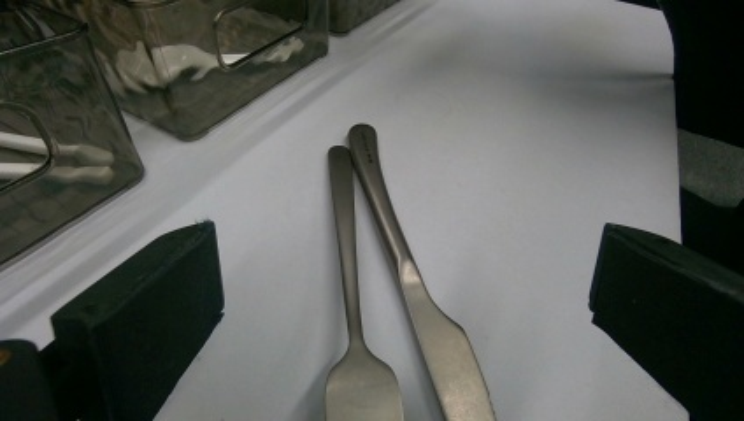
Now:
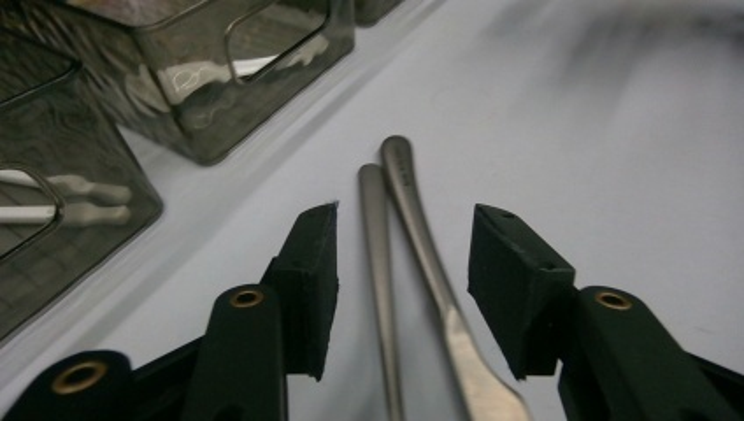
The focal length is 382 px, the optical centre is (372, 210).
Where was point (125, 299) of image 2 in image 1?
[106, 248]
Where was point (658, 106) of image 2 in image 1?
[585, 114]
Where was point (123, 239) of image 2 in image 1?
[105, 197]
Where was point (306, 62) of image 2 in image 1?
[283, 59]
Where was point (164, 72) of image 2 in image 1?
[158, 50]
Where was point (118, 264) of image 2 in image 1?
[99, 219]
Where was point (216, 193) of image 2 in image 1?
[196, 164]
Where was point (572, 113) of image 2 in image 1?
[515, 116]
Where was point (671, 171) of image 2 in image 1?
[592, 163]
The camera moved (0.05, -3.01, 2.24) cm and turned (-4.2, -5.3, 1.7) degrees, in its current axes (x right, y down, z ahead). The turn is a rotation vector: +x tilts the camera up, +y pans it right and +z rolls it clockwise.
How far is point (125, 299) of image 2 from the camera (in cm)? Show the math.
Same point in image 1: (106, 248)
Lens distortion: small
With the camera's turn undone = (106, 248) rotated by (4.2, 5.3, -1.7) degrees = (157, 225)
Parallax in y = 225 - 299 = -74 px
Pixels from centre = 225 - 210 = 15 px
Depth = (focal length × move down - pixels from centre × move ahead) / parallax = (382 × (-3.01) - 15 × 2.24) / (-74) = (-1149.82 - 33.6) / (-74) = -1183.42 / (-74) = 16.0 cm
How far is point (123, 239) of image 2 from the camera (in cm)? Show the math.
Same point in image 1: (105, 197)
Lens distortion: small
With the camera's turn undone = (105, 197) rotated by (4.2, 5.3, -1.7) degrees = (153, 177)
Parallax in y = 177 - 239 = -62 px
Pixels from centre = 177 - 210 = -33 px
Depth = (focal length × move down - pixels from centre × move ahead) / parallax = (382 × (-3.01) - (-33) × 2.24) / (-62) = (-1149.82 - (-73.92)) / (-62) = -1075.9 / (-62) = 17.4 cm
